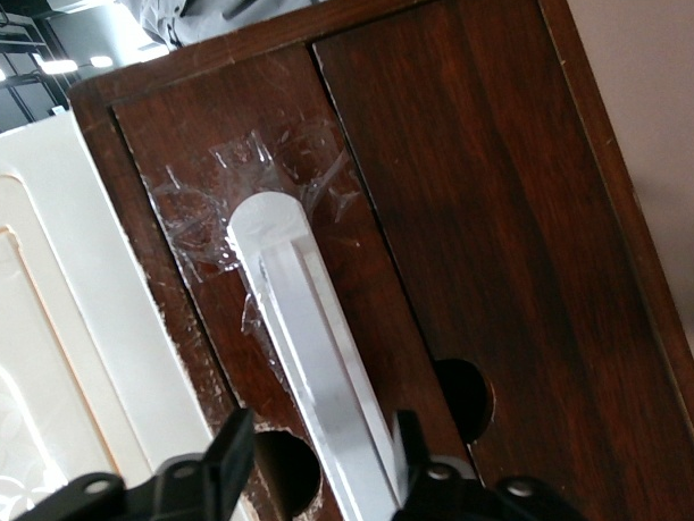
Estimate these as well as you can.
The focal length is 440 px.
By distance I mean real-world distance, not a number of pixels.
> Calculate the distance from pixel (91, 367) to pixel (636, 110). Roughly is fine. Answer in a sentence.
In the real scene, pixel (91, 367) and pixel (636, 110) are separated by 25 cm, point to point.
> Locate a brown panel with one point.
(517, 215)
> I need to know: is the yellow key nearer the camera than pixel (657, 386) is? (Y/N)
I can't spot any yellow key.
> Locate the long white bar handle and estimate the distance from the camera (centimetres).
(307, 341), 15 cm
